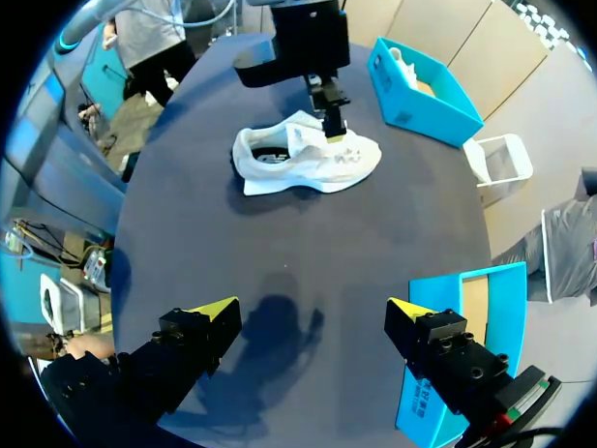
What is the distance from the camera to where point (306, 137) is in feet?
1.00

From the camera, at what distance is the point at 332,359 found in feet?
0.99

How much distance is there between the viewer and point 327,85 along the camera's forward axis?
169 millimetres

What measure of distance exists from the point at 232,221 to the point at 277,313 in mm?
183

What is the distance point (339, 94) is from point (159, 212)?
391 mm

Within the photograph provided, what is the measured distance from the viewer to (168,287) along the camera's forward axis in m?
0.31

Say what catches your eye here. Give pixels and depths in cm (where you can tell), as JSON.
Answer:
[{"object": "empty box", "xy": [428, 411]}, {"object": "shoe", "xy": [406, 71], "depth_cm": 43.8}]

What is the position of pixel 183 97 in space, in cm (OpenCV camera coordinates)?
(-35.4, -37.9, 45.4)

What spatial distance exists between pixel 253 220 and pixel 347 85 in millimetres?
497

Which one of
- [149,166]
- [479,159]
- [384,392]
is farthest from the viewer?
[479,159]

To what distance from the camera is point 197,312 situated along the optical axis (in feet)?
0.29

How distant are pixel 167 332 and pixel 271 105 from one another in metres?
0.52

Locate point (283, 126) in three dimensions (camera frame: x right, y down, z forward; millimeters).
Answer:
(-27, -168, 323)

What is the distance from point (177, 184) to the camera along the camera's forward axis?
374 millimetres

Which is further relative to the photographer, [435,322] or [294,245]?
[294,245]

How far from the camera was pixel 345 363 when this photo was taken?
0.986 feet

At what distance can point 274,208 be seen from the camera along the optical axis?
375 mm

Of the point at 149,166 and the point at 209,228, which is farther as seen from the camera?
the point at 149,166
